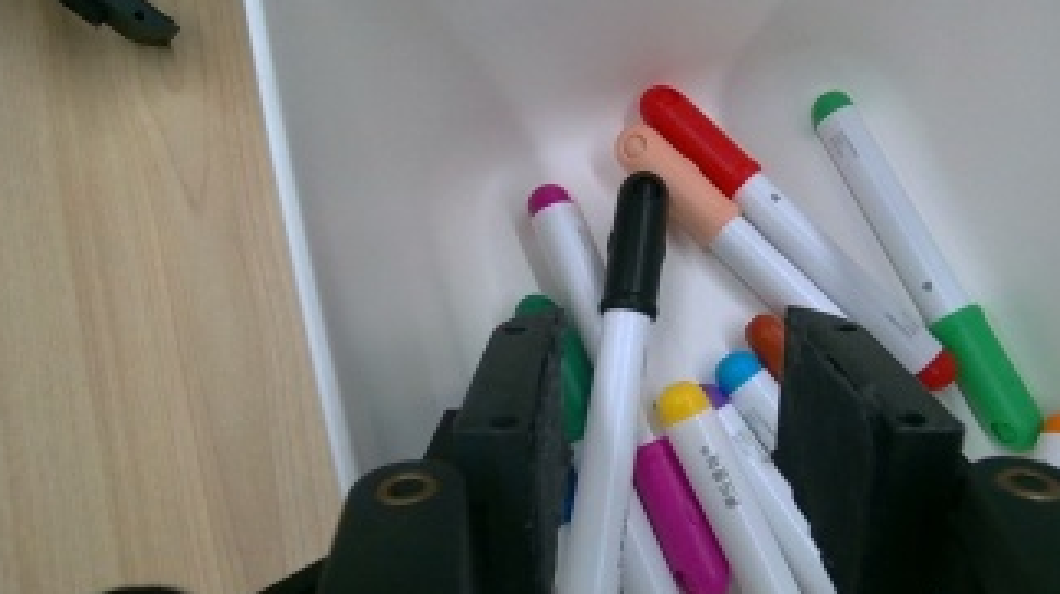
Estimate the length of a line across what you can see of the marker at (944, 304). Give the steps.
Physical size ≈ 13.2 cm
Opposite edges: (822, 95), (1027, 446)
Apparent size = sqrt((1027 - 822)^2 + (446 - 95)^2) = 406 px
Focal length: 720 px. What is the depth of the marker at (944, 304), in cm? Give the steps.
Distance from the camera = focal length * physical size / apparent size = 720 * 13.2 / 406 = 23.4 cm
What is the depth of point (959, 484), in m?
0.070
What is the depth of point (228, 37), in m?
0.260
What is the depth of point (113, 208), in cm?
23.8
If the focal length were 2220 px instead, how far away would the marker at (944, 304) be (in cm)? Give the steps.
Distance from the camera = focal length * physical size / apparent size = 2220 * 13.2 / 406 = 72.2 cm
